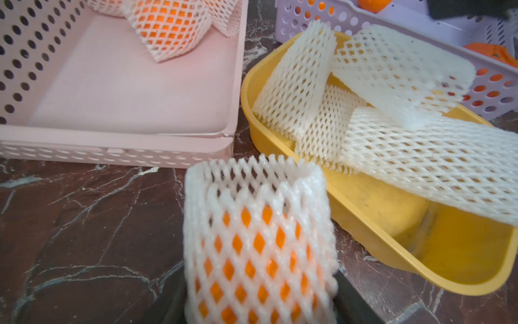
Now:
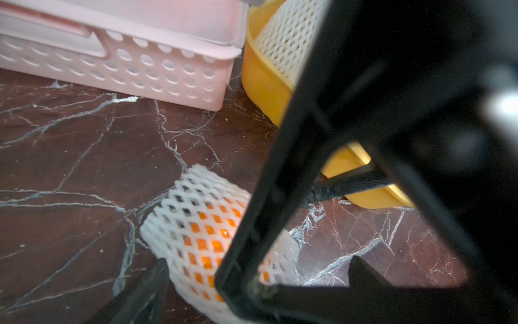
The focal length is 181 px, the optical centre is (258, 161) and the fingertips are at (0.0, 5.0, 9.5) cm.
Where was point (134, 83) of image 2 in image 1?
[152, 161]
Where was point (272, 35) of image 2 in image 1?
[267, 99]
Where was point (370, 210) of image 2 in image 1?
[400, 270]
